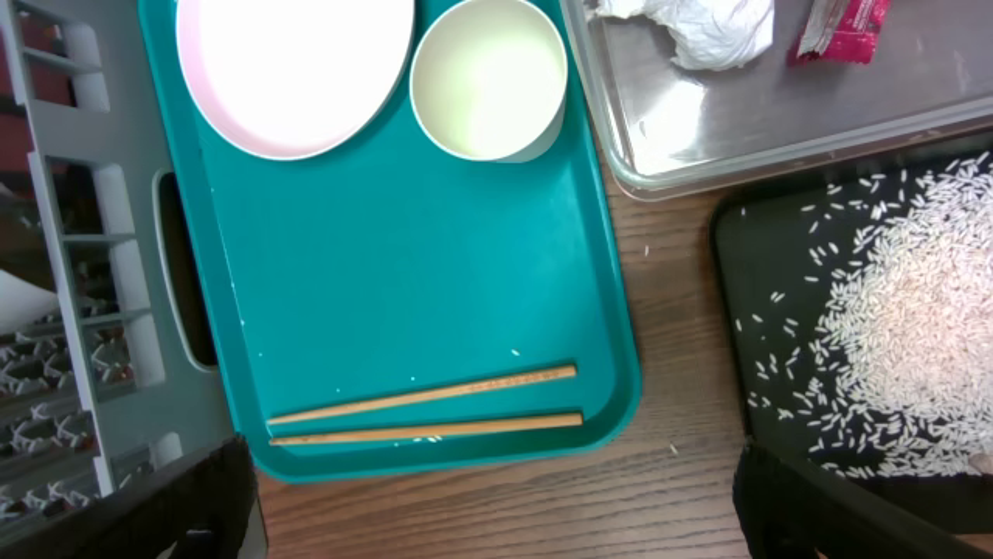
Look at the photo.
The horizontal offset in the image from the tool tip to the pink plate located at (290, 62) is 14.5 cm left.
The horizontal offset in the image from the tool tip to the white cup located at (491, 62) is 0.2 cm left.
The horizontal offset in the image from the tool tip to the thin wooden chopstick located at (553, 373) is 3.8 cm right.
The horizontal offset in the image from the tool tip to the red wrapper located at (840, 38) is 15.8 cm right.
